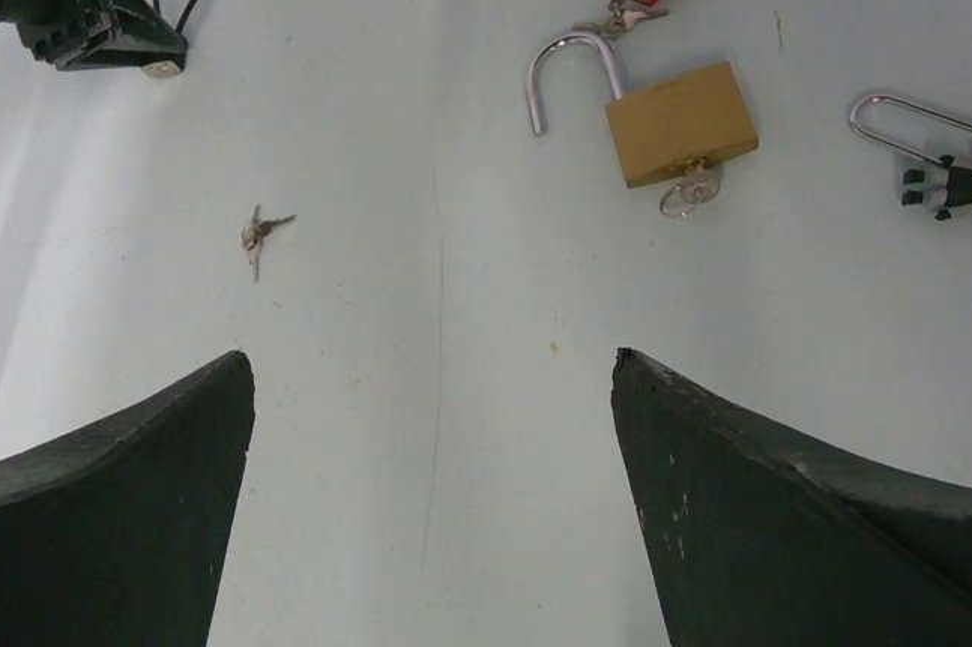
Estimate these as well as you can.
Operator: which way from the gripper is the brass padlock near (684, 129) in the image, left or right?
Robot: right
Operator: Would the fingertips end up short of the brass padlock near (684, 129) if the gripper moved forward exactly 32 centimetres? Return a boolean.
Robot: false
